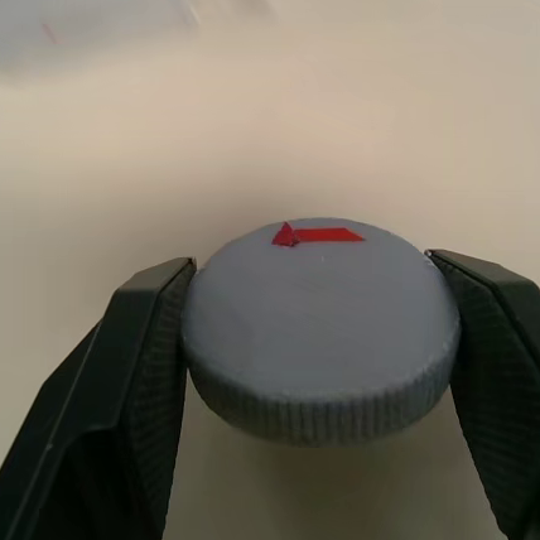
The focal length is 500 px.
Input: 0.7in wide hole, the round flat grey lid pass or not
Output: no
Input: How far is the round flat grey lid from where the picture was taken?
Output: 3.0in
